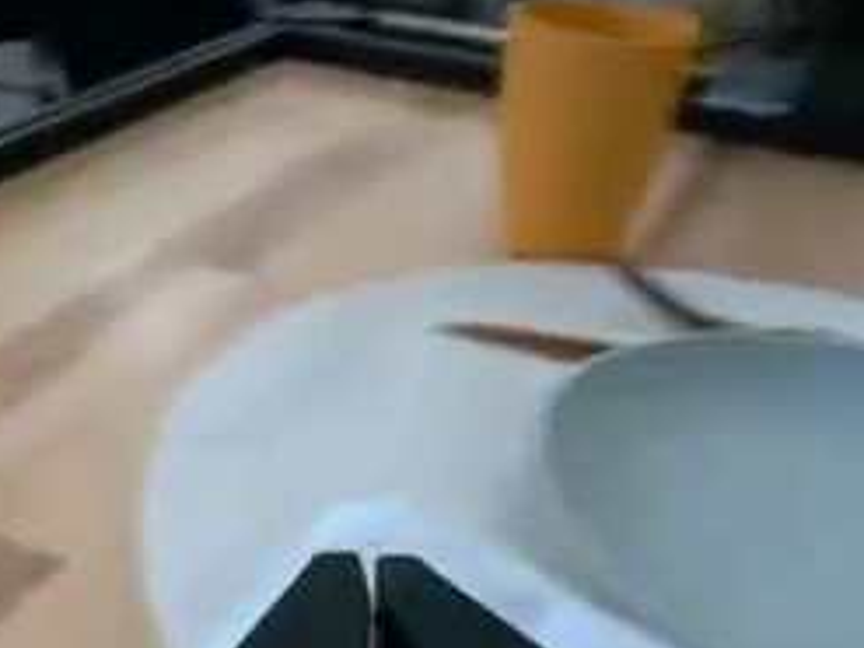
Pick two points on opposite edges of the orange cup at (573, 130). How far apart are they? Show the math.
Actual span ≈ 7.0 cm
Endpoints: (504, 123), (671, 141)
Span in the image = √((671 − 504)² + (141 − 123)²) = 168 px
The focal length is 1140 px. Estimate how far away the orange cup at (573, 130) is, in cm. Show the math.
Distance from the camera = focal length × actual span ÷ span in the image = 1140 × 7.0 ÷ 168 = 47.5 cm
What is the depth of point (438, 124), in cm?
59.2
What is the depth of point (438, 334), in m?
0.400
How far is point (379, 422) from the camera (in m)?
0.354
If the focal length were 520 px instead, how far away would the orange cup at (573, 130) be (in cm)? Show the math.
Distance from the camera = focal length × actual span ÷ span in the image = 520 × 7.0 ÷ 168 = 21.7 cm
